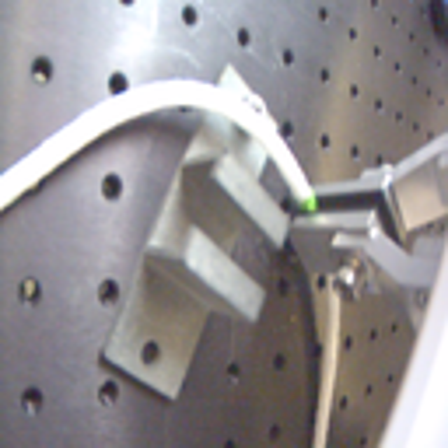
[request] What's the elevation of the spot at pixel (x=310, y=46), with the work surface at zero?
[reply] approx. 0.0cm
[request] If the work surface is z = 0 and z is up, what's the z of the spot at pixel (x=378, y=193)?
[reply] approx. 4.8cm
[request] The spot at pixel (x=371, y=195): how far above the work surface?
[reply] approx. 4.5cm
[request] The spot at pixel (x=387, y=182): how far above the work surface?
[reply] approx. 5.0cm
